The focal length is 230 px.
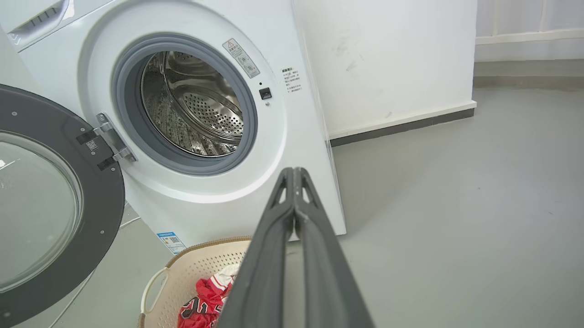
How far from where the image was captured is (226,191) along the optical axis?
629 millimetres

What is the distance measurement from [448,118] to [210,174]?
1.088 m

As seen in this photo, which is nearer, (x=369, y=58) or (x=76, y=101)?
(x=76, y=101)

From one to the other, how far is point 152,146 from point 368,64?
877 millimetres

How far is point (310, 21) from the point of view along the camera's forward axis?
2.933ft

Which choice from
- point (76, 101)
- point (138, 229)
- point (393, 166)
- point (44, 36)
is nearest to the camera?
point (44, 36)

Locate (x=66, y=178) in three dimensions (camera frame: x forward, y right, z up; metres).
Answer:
(0.471, -0.483, -0.036)

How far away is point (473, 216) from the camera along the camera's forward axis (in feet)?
2.059

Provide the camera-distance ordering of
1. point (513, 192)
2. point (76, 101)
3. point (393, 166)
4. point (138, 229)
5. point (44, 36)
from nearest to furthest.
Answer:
point (44, 36), point (76, 101), point (513, 192), point (393, 166), point (138, 229)

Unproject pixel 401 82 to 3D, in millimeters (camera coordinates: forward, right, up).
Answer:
(986, 491, 351)

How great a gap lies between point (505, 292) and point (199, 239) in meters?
0.808

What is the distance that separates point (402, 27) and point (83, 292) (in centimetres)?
161.3

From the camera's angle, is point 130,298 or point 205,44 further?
point 130,298

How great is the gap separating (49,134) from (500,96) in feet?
5.673

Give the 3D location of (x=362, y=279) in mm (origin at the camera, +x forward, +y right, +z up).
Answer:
(576, 185, -306)

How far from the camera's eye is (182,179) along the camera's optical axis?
0.625m

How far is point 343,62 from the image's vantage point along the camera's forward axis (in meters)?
0.966

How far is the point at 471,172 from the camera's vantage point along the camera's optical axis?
30.09 inches

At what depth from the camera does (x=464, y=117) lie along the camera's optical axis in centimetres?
104.6

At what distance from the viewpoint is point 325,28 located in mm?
902

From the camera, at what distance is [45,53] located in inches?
17.46

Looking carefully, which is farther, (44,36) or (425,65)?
(425,65)

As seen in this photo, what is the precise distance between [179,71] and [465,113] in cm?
125.5
